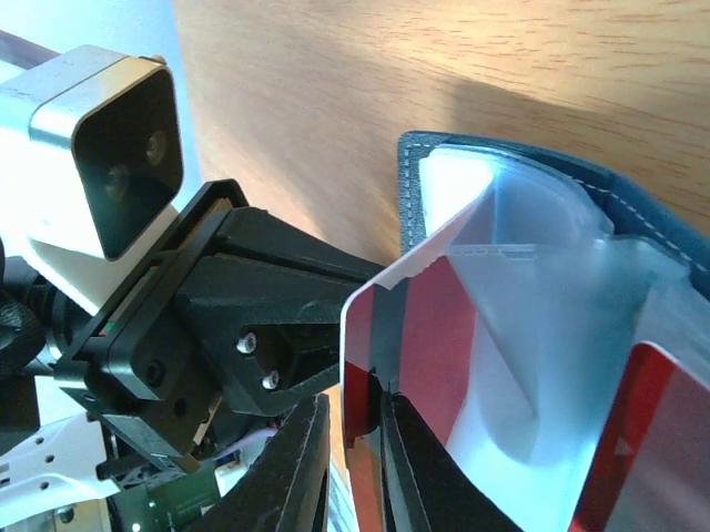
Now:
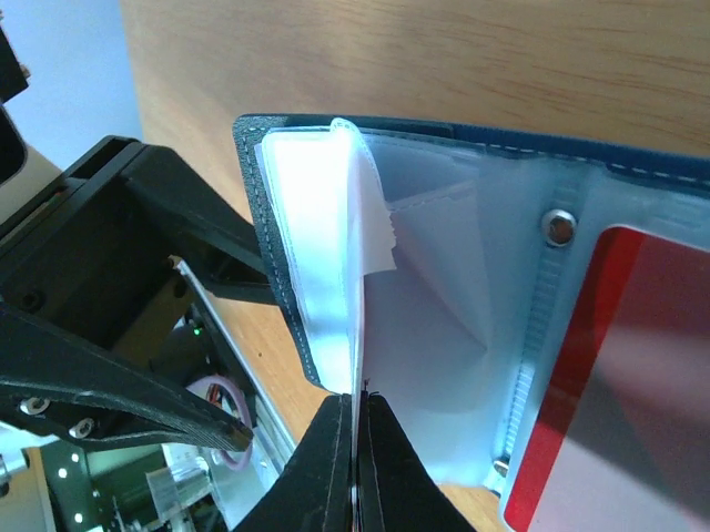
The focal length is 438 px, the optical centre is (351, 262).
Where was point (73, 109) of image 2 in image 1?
hidden
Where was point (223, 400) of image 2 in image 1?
hidden
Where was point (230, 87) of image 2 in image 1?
[294, 143]
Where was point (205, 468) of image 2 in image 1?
hidden
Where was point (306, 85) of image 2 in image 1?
[384, 154]
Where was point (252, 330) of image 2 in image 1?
hidden
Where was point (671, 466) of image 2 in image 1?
out of view
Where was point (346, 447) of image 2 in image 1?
on the gripper
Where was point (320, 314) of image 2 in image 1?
hidden
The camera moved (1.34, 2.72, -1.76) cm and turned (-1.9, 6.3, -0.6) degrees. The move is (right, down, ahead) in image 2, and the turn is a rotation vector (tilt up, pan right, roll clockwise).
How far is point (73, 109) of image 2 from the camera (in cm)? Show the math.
Match in image 1: hidden, so can't triangulate
Depth by eye ≈ 54.0 cm
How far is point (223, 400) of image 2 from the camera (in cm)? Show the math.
Match in image 1: hidden, so can't triangulate
Depth by eye ≈ 43.2 cm
